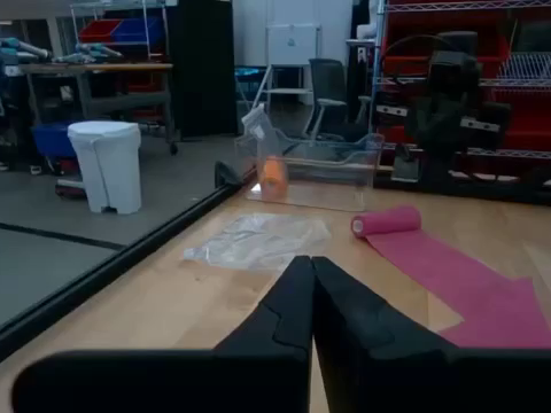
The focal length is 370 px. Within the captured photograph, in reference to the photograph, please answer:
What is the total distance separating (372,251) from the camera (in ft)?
1.63

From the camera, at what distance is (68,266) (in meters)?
1.95

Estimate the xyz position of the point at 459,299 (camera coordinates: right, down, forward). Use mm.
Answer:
(197, 100, 392)

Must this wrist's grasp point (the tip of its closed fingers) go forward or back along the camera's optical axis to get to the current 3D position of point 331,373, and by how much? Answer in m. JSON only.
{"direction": "back", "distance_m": 0.029}

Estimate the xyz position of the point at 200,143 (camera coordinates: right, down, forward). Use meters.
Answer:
(-0.924, -0.768, 4.581)

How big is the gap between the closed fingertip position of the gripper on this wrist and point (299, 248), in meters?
0.39

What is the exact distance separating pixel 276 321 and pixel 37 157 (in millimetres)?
4017

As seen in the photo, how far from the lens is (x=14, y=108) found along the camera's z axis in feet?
10.68

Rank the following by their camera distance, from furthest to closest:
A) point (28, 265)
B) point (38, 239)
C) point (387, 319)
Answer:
point (38, 239)
point (28, 265)
point (387, 319)

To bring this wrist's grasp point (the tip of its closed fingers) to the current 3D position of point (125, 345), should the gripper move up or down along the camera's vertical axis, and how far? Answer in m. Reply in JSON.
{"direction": "down", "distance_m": 0.106}

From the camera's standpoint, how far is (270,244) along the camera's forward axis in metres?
0.50

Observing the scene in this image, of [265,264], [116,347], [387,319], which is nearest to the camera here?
[387,319]

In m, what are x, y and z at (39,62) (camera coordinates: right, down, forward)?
(-2.065, -1.261, 3.243)

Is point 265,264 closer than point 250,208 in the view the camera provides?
Yes

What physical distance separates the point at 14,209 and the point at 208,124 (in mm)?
2508

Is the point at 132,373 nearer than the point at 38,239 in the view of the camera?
Yes

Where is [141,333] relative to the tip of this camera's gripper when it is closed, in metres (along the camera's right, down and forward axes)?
(-0.136, 0.099, 0.238)

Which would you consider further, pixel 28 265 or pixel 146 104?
pixel 146 104

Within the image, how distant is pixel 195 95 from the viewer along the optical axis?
14.787ft

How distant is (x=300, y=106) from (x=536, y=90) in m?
3.47

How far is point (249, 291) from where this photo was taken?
0.41 m

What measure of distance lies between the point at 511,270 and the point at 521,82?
5.741 ft

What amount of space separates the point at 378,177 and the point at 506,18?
1491 millimetres

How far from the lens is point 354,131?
10.073 ft

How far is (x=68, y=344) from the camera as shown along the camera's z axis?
33.3 centimetres

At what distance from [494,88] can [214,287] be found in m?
1.94

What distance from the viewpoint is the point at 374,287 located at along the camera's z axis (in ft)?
1.37
